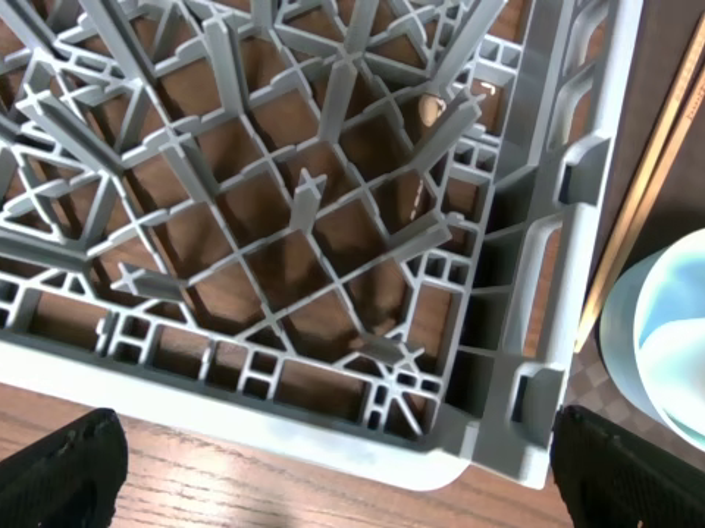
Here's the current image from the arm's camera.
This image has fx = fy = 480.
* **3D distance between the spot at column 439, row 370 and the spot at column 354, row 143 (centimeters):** 14
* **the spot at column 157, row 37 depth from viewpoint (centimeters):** 26
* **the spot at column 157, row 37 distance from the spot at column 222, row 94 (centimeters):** 6
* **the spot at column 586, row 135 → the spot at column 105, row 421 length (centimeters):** 20
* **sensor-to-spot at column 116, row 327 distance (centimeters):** 24
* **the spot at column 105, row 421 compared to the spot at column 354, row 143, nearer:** spot at column 105, row 421
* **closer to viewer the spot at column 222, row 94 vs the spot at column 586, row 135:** spot at column 586, row 135
